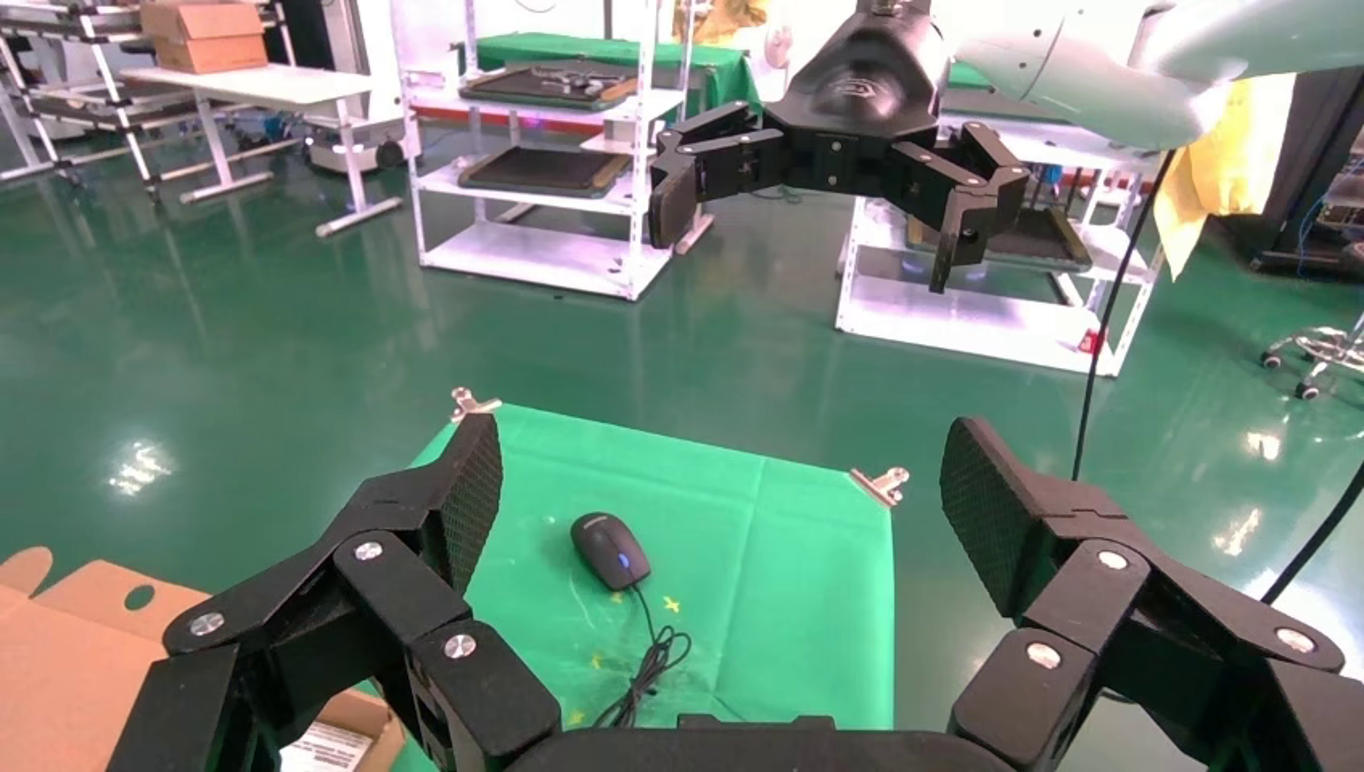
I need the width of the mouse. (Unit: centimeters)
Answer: It's about 5.2 cm across.
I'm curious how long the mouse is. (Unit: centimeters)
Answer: close to 8.7 cm
